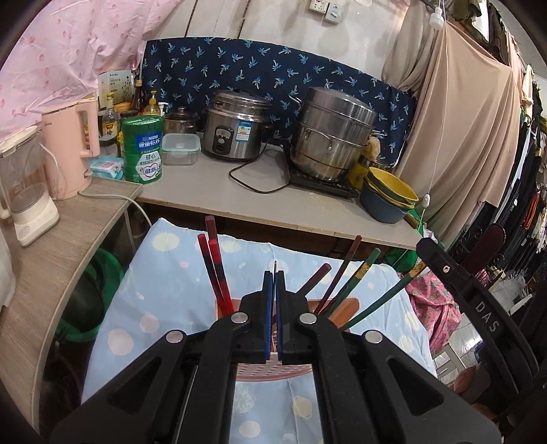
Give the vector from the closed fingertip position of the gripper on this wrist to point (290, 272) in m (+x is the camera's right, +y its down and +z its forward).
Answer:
(0.035, 0.077, 0.320)

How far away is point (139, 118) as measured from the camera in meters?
0.457

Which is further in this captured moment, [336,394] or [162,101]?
[162,101]

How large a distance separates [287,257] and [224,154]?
0.462 m

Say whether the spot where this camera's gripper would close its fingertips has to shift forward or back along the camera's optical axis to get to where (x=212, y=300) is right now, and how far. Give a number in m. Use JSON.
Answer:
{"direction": "forward", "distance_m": 0.211}

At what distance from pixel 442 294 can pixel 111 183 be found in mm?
1351

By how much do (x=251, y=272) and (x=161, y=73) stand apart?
3.383ft

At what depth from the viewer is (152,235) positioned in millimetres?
415

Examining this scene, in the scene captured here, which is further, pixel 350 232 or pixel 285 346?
pixel 350 232

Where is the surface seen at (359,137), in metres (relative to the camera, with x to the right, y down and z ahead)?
(0.296, -0.291, 0.643)

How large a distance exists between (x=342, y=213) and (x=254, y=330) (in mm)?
659

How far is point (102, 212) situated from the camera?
0.358 m

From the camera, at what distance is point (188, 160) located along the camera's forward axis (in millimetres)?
656

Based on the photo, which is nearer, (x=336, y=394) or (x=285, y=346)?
(x=336, y=394)

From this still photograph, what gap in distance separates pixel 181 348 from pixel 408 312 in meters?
0.573

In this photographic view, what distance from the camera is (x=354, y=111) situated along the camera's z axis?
0.575m

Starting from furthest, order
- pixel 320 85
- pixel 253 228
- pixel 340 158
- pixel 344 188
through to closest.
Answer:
pixel 320 85 → pixel 344 188 → pixel 340 158 → pixel 253 228

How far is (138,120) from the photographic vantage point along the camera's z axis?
443mm

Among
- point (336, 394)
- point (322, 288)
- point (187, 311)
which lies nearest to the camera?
point (336, 394)

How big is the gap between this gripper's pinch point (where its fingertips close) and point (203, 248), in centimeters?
7.6

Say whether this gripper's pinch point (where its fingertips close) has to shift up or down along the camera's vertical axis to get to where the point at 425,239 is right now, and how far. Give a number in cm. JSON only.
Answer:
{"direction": "up", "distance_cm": 2.0}

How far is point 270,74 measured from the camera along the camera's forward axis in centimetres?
78.6

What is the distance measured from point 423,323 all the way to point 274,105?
120.0cm

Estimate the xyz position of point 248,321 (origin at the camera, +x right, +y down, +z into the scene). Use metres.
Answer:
(-0.010, 0.040, 0.077)

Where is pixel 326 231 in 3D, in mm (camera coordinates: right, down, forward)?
(149, 29, 589)

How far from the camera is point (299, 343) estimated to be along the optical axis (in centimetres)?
7.0

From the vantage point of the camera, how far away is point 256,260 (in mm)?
449
